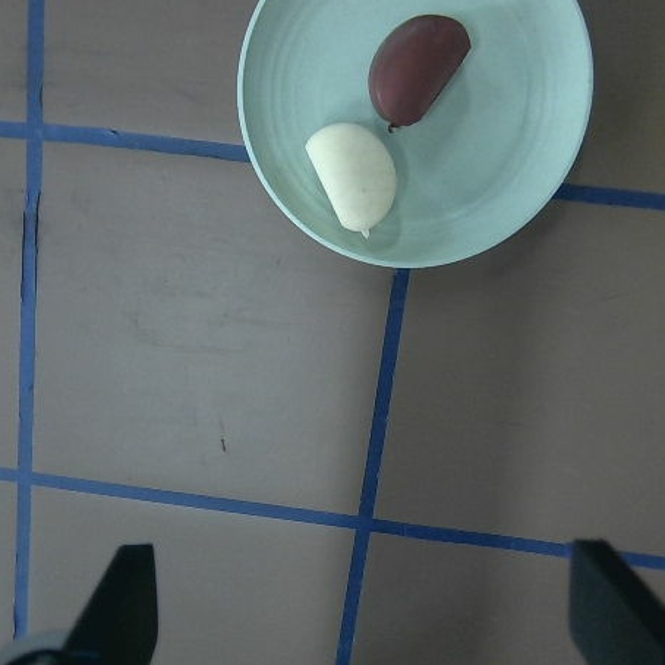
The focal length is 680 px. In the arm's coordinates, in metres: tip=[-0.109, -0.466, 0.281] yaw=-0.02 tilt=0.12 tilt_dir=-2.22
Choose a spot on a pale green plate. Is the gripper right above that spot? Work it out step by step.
Pale green plate: pixel (488, 155)
Where the gripper would land: (356, 316)
Gap right in the picture ~ 0.078 m
Gap up in the picture ~ 0.100 m
Picture right, in the arm's axes = (cos(yaw), sin(yaw)) = (cos(-0.02), sin(-0.02)) = (1.000, -0.020)
Picture up, in the arm's axes = (-sin(yaw), cos(yaw)) = (0.020, 1.000)
Move = gap right * picture right + gap up * picture up = 0.078 * (1.000, -0.020) + 0.100 * (0.020, 1.000) = (0.080, 0.098) m
Target = tip + move = (-0.109, -0.466) + (0.080, 0.098) = (-0.029, -0.368) m
Distance to move = sqrt(0.080**2 + 0.098**2) = 0.127 m
Lined up (within 0.02 m)? 0.127 >= 0.02, so no
